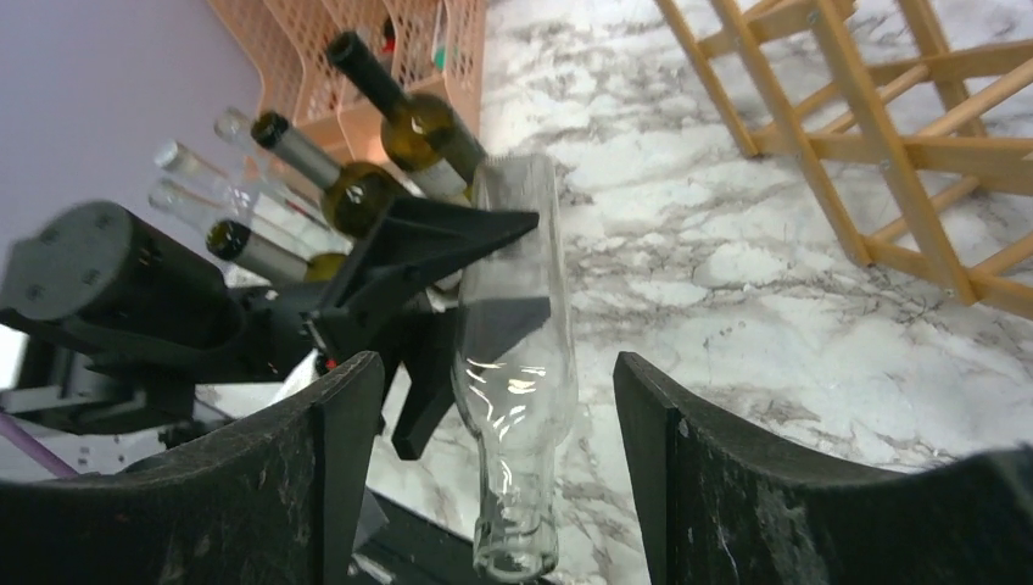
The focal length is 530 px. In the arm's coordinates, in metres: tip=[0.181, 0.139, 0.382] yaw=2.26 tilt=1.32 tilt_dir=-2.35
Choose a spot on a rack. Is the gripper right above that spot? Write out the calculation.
Rack: at (951, 146)
Where the gripper would land: (680, 479)
Offset right in the picture ≈ 0.192 m
Offset up in the picture ≈ 0.149 m
Picture right, in the arm's axes = (cos(yaw), sin(yaw)) = (cos(2.26), sin(2.26)) = (-0.636, 0.772)
Picture up, in the arm's axes = (-sin(yaw), cos(yaw)) = (-0.772, -0.636)
Move = offset right × picture right + offset up × picture up = 0.192 × (-0.636, 0.772) + 0.149 × (-0.772, -0.636) = (-0.237, 0.053) m
Goal = tip + move = (0.181, 0.139) + (-0.237, 0.053) = (-0.056, 0.192) m
Length of the move = √((-0.237)² + 0.053²) = 0.243 m
Lined up (within 0.02 m)? 0.243 ≥ 0.02, so no
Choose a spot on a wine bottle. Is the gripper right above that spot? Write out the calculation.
Wine bottle: at (359, 188)
Where the gripper would land: (680, 479)
Offset right in the picture ≈ -0.206 m
Offset up in the picture ≈ 0.226 m
Picture right, in the arm's axes = (cos(yaw), sin(yaw)) = (cos(2.26), sin(2.26)) = (-0.636, 0.772)
Picture up, in the arm's axes = (-sin(yaw), cos(yaw)) = (-0.772, -0.636)
Move = offset right × picture right + offset up × picture up = -0.206 × (-0.636, 0.772) + 0.226 × (-0.772, -0.636) = (-0.043, -0.303) m
Goal = tip + move = (0.181, 0.139) + (-0.043, -0.303) = (0.138, -0.164) m
Length of the move = √((-0.043)² + (-0.303)²) = 0.306 m
Lined up (within 0.02 m)? 0.306 ≥ 0.02, so no
